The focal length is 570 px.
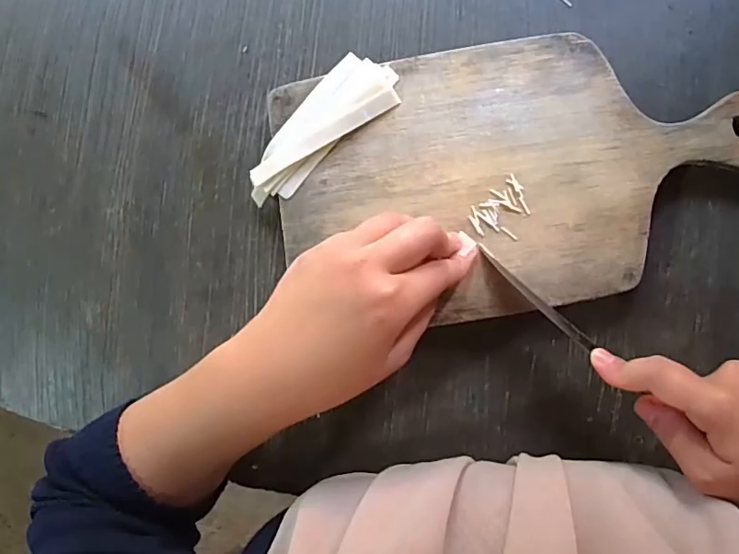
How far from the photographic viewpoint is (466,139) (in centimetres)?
32.1

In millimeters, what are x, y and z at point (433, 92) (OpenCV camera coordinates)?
(38, -109, 321)

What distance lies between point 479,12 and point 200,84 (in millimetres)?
198

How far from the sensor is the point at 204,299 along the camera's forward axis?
36.7 cm

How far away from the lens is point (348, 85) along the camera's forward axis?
1.055 feet

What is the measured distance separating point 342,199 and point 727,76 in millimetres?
267

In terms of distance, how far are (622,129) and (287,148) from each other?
0.203 m

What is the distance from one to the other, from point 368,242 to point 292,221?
0.081m

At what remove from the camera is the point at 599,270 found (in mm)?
309

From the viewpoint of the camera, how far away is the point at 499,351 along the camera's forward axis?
335 mm

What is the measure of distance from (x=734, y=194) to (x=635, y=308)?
0.099 metres

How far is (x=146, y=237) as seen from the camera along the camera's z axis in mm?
376

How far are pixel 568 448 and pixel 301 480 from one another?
0.558ft

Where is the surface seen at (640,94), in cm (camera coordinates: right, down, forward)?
(17.3, -11.0, 31.4)

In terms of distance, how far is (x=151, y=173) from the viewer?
1.223 ft

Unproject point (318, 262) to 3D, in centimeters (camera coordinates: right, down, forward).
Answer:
(-2.5, -0.7, 27.9)

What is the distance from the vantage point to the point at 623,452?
31.8 cm

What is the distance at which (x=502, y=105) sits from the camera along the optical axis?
1.035 feet
